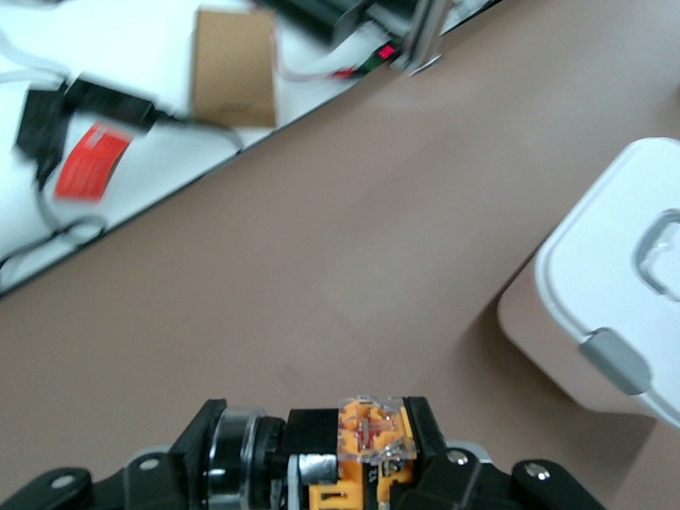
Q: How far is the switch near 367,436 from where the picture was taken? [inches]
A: 4.9 in
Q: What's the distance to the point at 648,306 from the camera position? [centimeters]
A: 41.0 cm
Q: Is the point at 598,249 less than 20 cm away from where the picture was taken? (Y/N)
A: N
